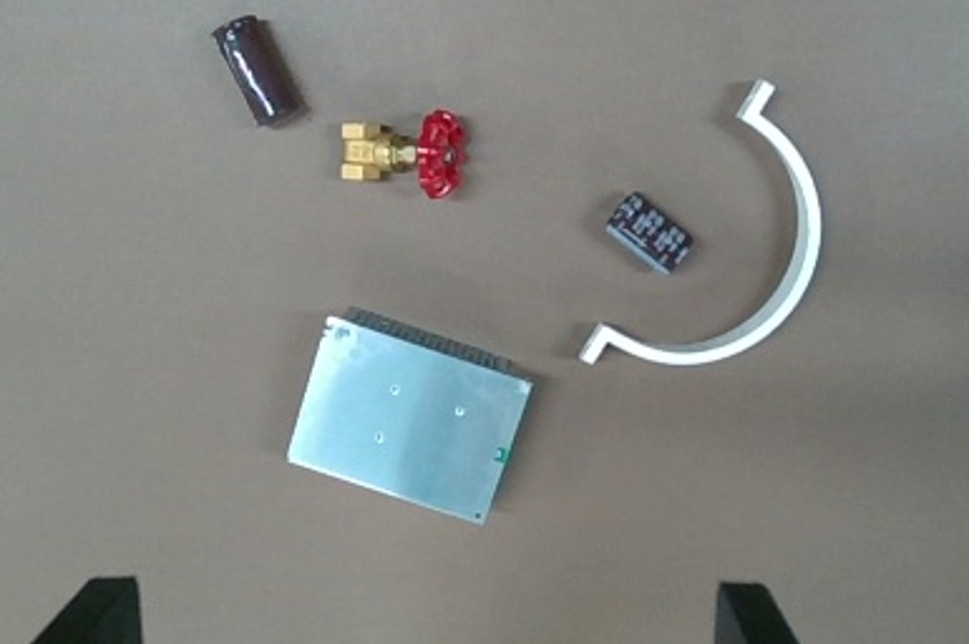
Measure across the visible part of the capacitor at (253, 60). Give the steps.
Real span: about 6.2 cm
Edges: (234, 22), (282, 118)
Apparent span = sqrt((282 - 234)^2 + (118 - 22)^2) = 107 px
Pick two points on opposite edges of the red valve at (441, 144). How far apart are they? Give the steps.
Real span: about 4.9 cm
Edges: (441, 111), (441, 197)
Apparent span = 197 - 111 = 86 px
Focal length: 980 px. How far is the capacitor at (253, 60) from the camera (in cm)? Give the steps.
Distance = focal length * real span / apparent span = 980 * 6.2 / 107 = 56.8 cm
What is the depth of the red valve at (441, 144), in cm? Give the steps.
Distance = focal length * real span / apparent span = 980 * 4.9 / 86 = 55.8 cm
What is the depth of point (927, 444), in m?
0.620
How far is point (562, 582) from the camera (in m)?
0.651
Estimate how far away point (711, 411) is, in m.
0.624
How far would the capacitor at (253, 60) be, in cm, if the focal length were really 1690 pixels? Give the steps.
Distance = focal length * real span / apparent span = 1690 * 6.2 / 107 = 97.9 cm
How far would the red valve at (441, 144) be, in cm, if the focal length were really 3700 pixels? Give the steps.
Distance = focal length * real span / apparent span = 3700 * 4.9 / 86 = 210.8 cm
